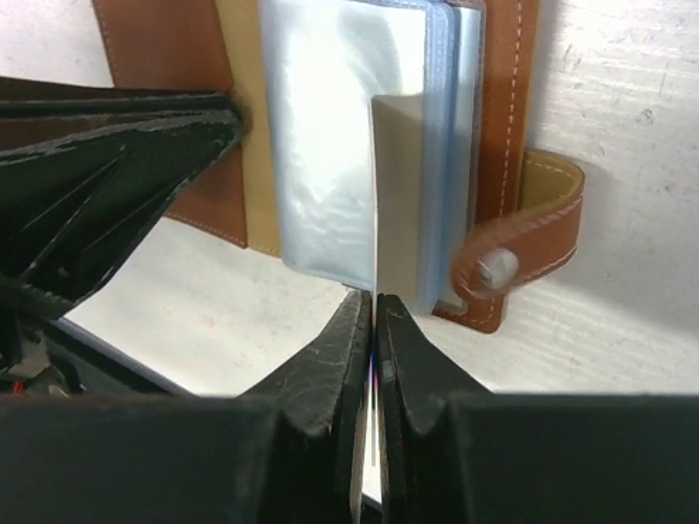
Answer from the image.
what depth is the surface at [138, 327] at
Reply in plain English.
It's about 325 mm away.
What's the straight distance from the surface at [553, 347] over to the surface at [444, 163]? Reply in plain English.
It's about 66 mm.
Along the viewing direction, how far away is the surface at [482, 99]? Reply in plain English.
The depth is 135 mm.
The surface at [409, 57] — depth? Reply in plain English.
Around 137 mm.
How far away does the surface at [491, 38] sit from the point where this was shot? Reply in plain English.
It's roughly 126 mm from the lens.
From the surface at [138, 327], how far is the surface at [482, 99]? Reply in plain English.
Around 255 mm.
